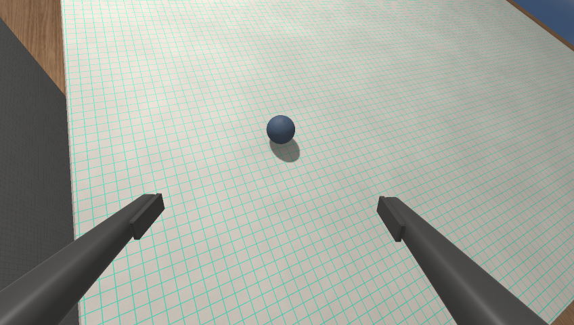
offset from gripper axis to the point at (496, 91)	Right: 33.5 cm and up: 1.3 cm
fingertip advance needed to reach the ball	12.2 cm
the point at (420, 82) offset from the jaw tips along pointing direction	26.6 cm
